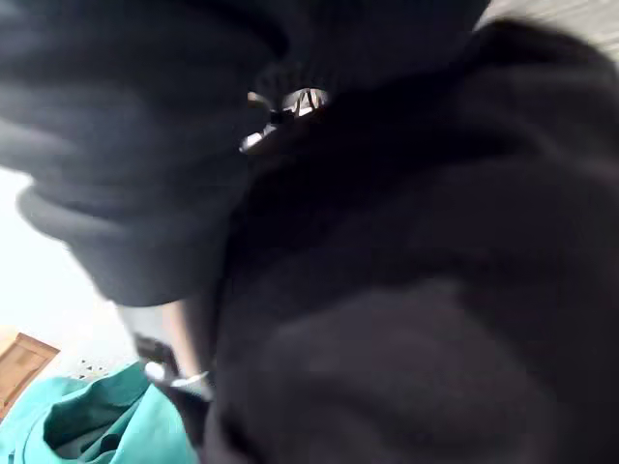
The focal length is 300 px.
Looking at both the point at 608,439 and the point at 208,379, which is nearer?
the point at 608,439

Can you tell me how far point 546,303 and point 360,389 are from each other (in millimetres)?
55

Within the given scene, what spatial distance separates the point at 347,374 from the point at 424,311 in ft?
0.090

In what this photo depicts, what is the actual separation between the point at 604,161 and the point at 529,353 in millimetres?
68

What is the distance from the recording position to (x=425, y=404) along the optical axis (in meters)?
0.076

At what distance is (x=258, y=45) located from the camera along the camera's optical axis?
0.074m

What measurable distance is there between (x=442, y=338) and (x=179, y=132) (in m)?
0.084

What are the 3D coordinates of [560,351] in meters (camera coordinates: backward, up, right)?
(-0.077, -0.026, 0.067)

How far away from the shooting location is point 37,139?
0.065 metres

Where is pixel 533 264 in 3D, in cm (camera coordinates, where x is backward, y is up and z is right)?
(-8.6, -0.5, 6.7)

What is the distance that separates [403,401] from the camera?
0.077 m

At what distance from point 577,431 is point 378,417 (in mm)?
45

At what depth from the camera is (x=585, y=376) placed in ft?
0.242

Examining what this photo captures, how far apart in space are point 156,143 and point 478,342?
93 millimetres

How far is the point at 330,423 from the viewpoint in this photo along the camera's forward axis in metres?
0.079

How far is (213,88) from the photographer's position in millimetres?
70

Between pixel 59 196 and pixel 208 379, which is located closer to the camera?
pixel 59 196

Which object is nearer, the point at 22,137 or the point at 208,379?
the point at 22,137

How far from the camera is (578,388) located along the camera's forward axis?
73 mm

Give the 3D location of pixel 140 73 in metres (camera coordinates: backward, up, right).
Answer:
(-0.060, 0.034, -0.030)

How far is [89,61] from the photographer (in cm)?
5.6
